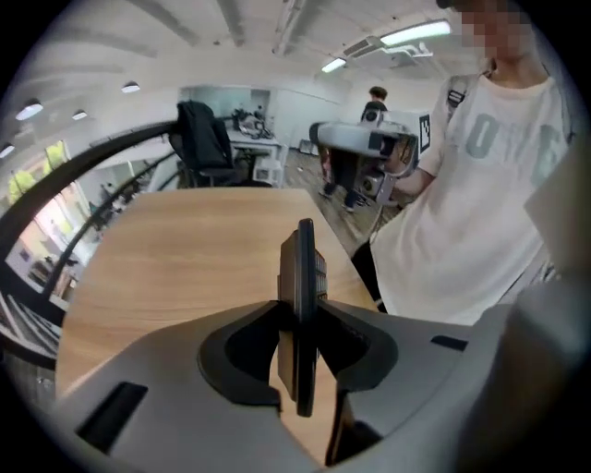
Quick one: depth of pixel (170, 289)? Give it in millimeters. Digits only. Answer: 238
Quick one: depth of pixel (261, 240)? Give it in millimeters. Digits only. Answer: 397
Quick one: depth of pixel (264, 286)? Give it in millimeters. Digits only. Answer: 302
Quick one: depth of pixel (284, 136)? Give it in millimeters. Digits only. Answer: 4031
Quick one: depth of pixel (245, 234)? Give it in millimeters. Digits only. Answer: 401
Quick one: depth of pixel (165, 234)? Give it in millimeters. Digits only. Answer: 333
